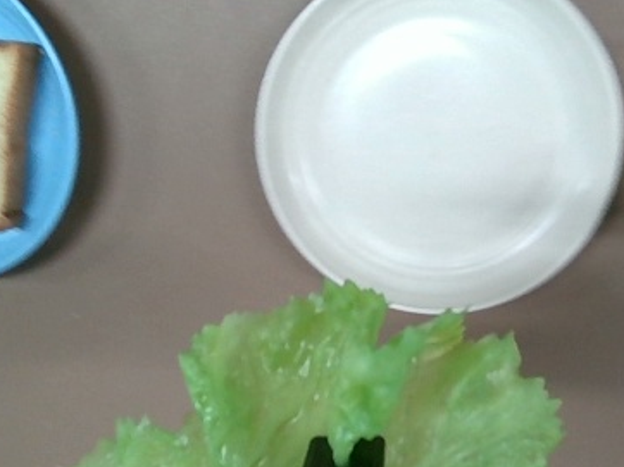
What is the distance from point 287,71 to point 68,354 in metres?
0.25

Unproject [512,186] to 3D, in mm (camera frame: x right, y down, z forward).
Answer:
(116, -27, 375)

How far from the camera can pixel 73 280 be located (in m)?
0.46

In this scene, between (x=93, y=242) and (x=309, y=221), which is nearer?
(x=309, y=221)

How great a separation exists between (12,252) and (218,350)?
301 mm

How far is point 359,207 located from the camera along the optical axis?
396mm

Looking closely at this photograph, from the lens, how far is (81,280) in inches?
17.94

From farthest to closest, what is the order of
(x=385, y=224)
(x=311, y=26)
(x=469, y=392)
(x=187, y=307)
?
(x=187, y=307)
(x=385, y=224)
(x=311, y=26)
(x=469, y=392)

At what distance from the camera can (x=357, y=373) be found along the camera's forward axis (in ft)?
0.59

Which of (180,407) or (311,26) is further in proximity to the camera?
(180,407)

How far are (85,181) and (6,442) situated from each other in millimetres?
204

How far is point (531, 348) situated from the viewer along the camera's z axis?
404mm

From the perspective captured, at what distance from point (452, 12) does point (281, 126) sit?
0.375 ft

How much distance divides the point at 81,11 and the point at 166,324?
200 millimetres

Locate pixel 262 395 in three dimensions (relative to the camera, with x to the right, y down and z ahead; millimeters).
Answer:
(-13, 44, 184)

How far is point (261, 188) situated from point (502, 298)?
6.27 inches

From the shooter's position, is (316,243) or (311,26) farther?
(316,243)

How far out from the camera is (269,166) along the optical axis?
0.39 meters

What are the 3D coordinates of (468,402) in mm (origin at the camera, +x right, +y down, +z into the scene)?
(42, 45, 174)

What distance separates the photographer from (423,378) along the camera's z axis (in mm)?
178

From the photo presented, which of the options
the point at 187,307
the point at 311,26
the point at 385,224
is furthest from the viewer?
the point at 187,307

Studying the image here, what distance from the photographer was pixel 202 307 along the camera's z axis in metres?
0.44

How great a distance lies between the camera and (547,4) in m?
0.33
